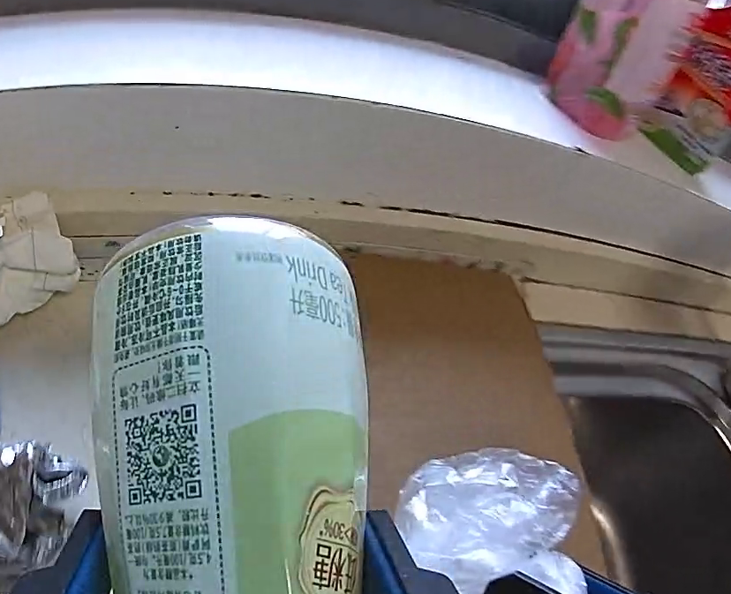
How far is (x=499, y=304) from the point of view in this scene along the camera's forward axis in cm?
35.5

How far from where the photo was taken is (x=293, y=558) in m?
0.08

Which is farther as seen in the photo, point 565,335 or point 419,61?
point 565,335

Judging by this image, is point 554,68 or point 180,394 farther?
point 554,68

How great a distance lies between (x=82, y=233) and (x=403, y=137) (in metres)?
0.18

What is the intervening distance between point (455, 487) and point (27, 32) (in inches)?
12.02

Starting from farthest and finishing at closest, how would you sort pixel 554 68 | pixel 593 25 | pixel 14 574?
pixel 554 68 > pixel 593 25 > pixel 14 574

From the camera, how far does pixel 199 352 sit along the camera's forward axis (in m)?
0.09

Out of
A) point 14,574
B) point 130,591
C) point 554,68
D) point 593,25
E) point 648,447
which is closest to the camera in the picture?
point 130,591

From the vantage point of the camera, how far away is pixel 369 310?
1.013 ft

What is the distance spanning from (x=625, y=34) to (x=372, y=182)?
21.0 centimetres

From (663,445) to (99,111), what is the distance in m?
0.50

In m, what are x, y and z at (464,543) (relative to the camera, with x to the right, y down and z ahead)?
(0.033, 0.071, 0.149)

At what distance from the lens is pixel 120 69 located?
22.7 cm

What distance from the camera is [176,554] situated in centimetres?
7.6

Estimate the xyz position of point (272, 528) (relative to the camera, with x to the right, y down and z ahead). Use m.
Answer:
(-0.014, 0.037, 0.081)

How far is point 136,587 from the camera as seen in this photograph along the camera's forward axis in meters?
0.08

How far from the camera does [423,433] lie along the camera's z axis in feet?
0.88

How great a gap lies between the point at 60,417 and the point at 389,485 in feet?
0.52

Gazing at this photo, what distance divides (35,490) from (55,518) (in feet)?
0.05

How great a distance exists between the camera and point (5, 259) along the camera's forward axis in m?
0.22

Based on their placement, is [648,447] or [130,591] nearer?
[130,591]

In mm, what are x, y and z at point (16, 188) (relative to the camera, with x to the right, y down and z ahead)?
(-180, -65, 243)
